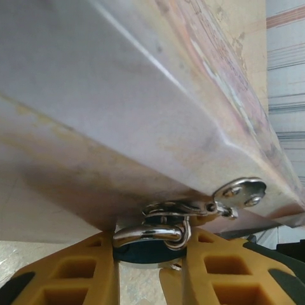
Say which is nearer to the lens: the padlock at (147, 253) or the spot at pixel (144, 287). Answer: padlock at (147, 253)
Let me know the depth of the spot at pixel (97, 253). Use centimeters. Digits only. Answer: 7.3
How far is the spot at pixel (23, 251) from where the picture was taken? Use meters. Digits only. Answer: 0.166
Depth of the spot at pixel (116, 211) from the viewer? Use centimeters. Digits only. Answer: 8.2
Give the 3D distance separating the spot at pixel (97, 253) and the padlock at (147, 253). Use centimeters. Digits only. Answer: 1.6
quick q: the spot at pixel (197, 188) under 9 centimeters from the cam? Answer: yes
